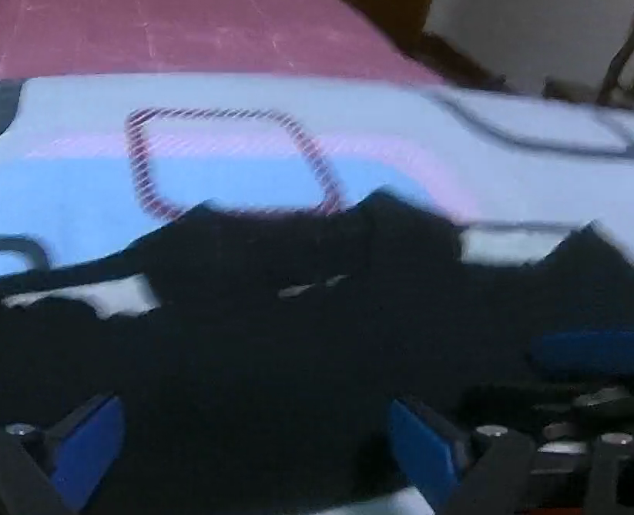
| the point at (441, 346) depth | 0.220 m |
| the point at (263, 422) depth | 0.173 m |
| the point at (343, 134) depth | 0.357 m |
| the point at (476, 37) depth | 2.882 m |
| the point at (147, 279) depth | 0.211 m |
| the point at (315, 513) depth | 0.149 m |
